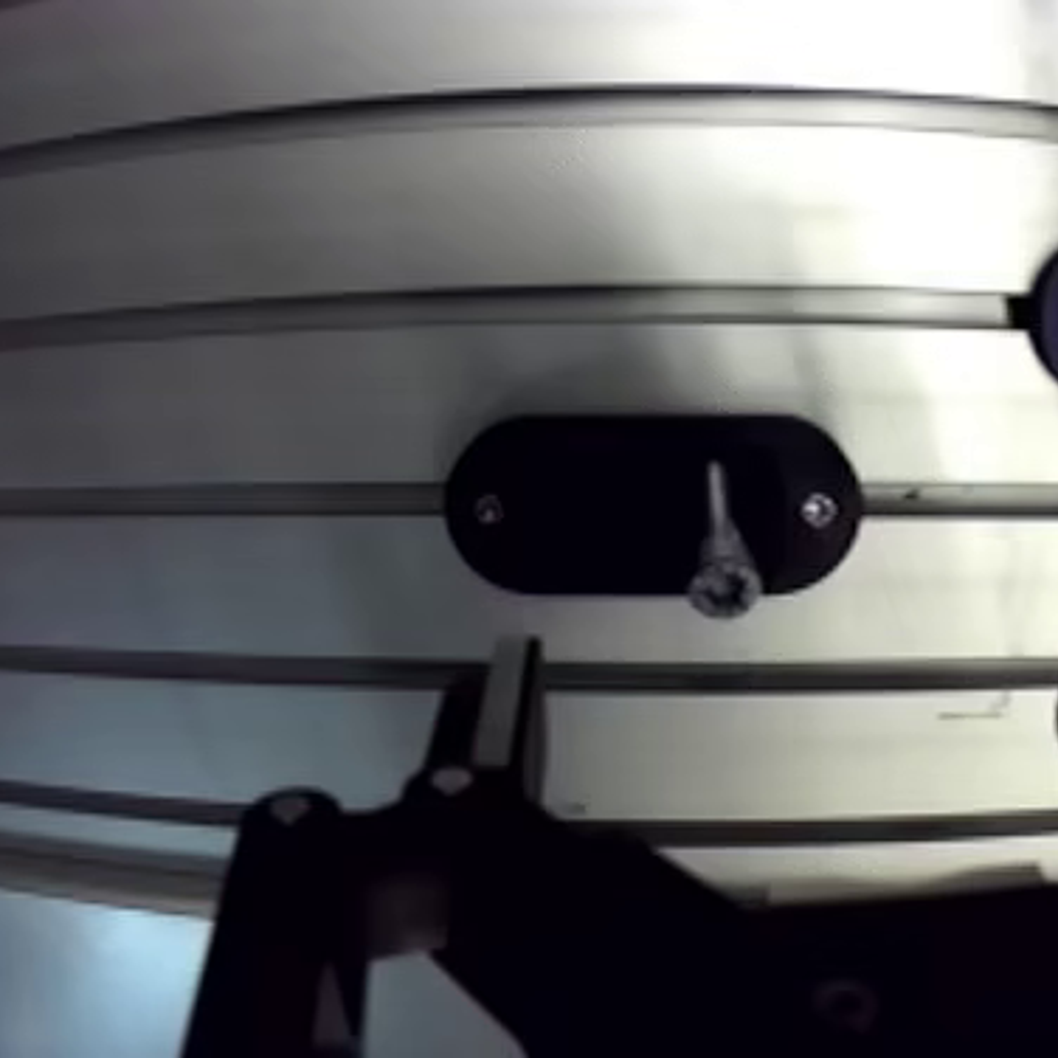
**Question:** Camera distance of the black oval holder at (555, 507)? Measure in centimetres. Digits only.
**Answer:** 25.7

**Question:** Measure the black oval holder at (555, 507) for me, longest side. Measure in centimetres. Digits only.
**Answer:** 10.4

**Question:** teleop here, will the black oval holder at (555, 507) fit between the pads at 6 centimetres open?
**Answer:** Yes

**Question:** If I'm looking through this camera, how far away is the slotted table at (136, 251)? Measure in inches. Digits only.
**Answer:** 10.3

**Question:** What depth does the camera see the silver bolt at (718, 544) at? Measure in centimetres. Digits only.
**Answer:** 23.3

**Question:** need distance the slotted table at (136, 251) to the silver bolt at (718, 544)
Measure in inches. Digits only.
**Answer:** 6.8

